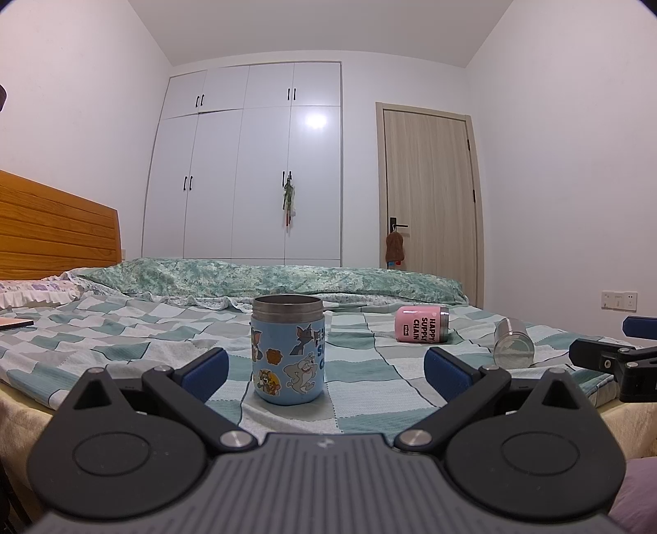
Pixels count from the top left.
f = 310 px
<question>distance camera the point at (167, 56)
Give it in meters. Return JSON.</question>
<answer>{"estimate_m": 2.210}</answer>
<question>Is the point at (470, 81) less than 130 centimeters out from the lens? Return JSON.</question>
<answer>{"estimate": false}</answer>
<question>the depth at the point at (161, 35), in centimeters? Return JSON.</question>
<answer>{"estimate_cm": 187.1}</answer>
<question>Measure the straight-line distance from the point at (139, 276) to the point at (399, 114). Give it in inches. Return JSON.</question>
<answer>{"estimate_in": 95.6}</answer>
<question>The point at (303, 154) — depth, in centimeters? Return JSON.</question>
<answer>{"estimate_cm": 241.8}</answer>
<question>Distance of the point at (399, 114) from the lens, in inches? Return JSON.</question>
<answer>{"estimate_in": 96.5}</answer>
